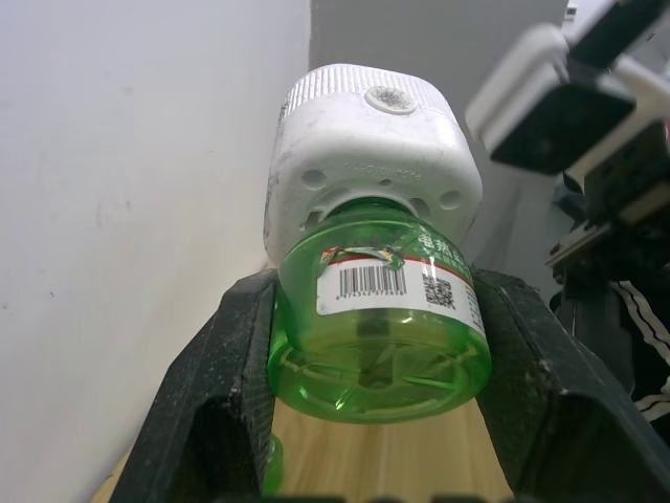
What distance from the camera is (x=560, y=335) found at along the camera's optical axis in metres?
0.066

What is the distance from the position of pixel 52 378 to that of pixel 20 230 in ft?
0.306

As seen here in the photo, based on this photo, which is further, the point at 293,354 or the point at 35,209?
the point at 35,209

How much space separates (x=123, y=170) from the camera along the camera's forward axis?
284 millimetres

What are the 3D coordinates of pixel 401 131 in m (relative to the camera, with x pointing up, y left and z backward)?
(0.025, -0.014, -0.087)

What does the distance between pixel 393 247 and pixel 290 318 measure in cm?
2.1

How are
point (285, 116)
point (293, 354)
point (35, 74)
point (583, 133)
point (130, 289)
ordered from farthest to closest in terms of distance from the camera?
point (130, 289) → point (35, 74) → point (583, 133) → point (285, 116) → point (293, 354)

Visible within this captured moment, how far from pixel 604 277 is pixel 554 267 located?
1.9 cm

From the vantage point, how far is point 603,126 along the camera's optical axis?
0.452 ft

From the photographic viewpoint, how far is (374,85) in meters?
0.098

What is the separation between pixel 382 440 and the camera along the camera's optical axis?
329mm

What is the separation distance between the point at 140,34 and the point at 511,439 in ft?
1.064

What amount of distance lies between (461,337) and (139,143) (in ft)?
0.970

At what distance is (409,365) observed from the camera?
70 mm

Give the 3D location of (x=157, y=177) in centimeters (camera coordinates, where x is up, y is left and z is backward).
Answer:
(5.6, 13.7, -32.2)

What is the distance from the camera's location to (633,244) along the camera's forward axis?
0.150m

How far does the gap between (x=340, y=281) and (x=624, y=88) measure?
0.411ft

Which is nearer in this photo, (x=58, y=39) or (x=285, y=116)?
(x=285, y=116)

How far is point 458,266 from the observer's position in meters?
0.074

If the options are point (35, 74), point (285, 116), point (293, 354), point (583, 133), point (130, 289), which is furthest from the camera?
point (130, 289)

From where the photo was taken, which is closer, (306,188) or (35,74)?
(306,188)

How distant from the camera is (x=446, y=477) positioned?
298 mm

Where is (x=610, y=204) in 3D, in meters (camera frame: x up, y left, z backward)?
(0.016, -0.097, -0.144)
